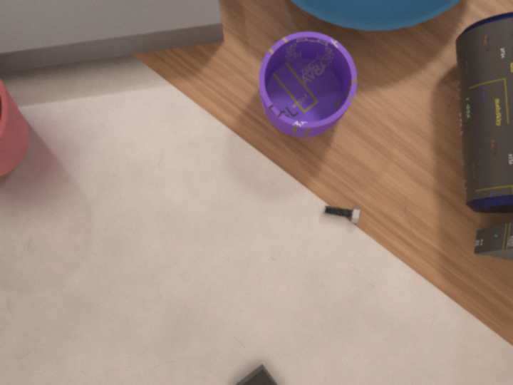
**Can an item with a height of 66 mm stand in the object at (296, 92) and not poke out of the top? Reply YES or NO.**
NO.

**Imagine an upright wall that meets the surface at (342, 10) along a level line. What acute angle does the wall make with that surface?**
Roughly 46°.

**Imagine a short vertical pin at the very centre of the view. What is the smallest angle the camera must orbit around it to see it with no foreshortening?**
Roughly 83°.

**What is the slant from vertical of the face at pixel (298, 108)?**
Roughly 90°.

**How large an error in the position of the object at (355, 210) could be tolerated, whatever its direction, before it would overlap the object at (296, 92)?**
Roughly 45 mm.

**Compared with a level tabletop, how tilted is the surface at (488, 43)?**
Roughly 48°.

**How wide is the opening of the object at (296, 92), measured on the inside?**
Roughly 52 mm.

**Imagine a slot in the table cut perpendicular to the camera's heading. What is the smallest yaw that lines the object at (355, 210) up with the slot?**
Roughly 10°.

